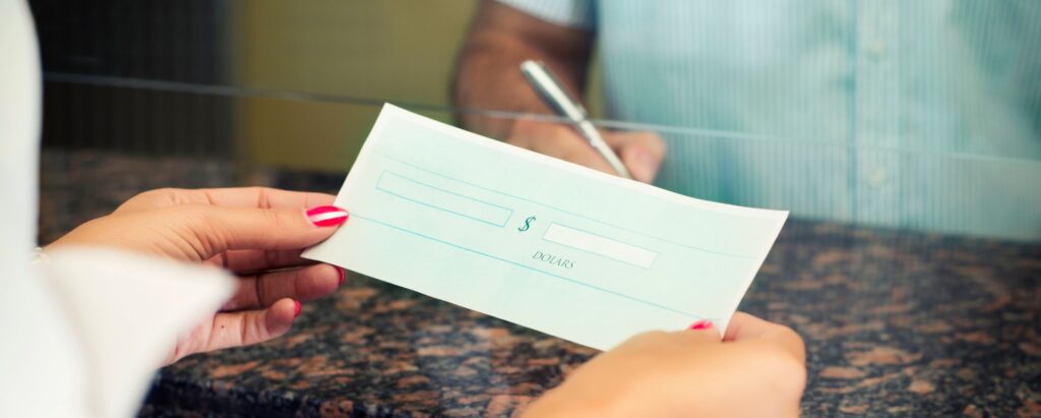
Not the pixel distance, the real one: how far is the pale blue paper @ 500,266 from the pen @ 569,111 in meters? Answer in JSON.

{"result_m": 0.309}

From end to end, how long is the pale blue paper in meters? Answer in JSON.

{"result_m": 0.165}

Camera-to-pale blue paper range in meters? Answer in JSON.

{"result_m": 0.566}

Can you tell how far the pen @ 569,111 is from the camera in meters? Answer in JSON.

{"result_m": 0.862}

